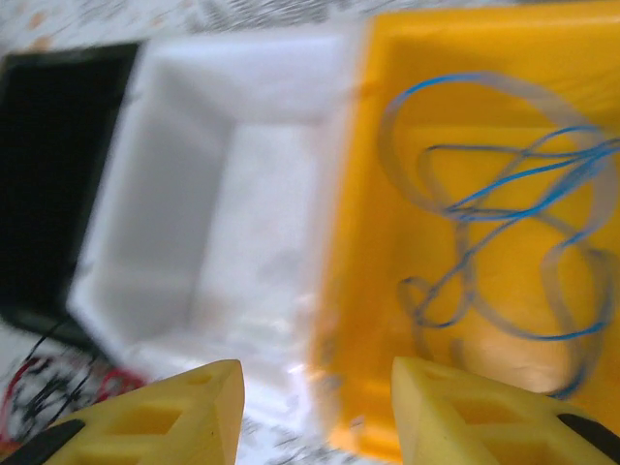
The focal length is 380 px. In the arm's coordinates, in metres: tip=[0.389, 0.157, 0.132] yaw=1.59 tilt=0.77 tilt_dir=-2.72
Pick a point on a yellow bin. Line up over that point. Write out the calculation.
Yellow bin: at (354, 291)
Where the gripper would land: (393, 351)
Error right in the picture ≈ -0.002 m
Error up in the picture ≈ 0.025 m
Picture right, in the arm's axes = (cos(yaw), sin(yaw)) = (cos(1.59), sin(1.59)) = (-0.019, 1.000)
Picture up, in the arm's axes = (-sin(yaw), cos(yaw)) = (-1.000, -0.019)
Move = error right * picture right + error up * picture up = -0.002 * (-0.019, 1.000) + 0.025 * (-1.000, -0.019) = (-0.025, -0.002) m
Target = tip + move = (0.389, 0.157) + (-0.025, -0.002) = (0.364, 0.155) m
Length of the move = sqrt((-0.025)^2 + (-0.002)^2) = 0.025 m
Already lined up (within 0.02 m)? 0.025 >= 0.02, so no
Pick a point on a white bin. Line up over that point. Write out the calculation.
White bin: at (232, 213)
Where the gripper would land: (393, 351)
Error right in the picture ≈ -0.097 m
Error up in the picture ≈ 0.086 m
Picture right, in the arm's axes = (cos(yaw), sin(yaw)) = (cos(1.59), sin(1.59)) = (-0.019, 1.000)
Picture up, in the arm's axes = (-sin(yaw), cos(yaw)) = (-1.000, -0.019)
Move = error right * picture right + error up * picture up = -0.097 * (-0.019, 1.000) + 0.086 * (-1.000, -0.019) = (-0.084, -0.099) m
Target = tip + move = (0.389, 0.157) + (-0.084, -0.099) = (0.305, 0.058) m
Length of the move = sqrt((-0.084)^2 + (-0.099)^2) = 0.130 m
Already lined up (within 0.02 m)? 0.130 >= 0.02, so no
